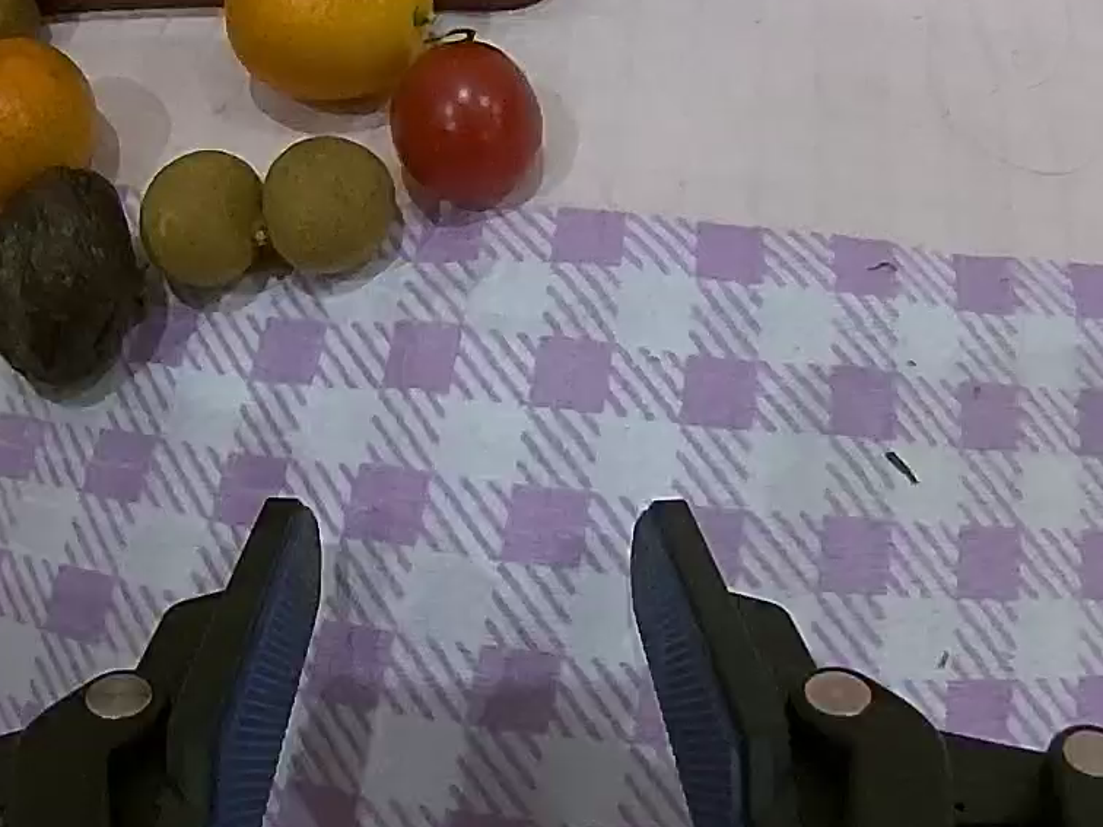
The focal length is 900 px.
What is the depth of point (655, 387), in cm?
14.8
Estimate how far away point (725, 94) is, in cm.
17.4
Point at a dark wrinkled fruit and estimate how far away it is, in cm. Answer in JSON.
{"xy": [60, 260], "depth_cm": 14.1}
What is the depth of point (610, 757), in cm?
12.1
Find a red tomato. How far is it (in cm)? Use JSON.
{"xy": [466, 121], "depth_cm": 15.2}
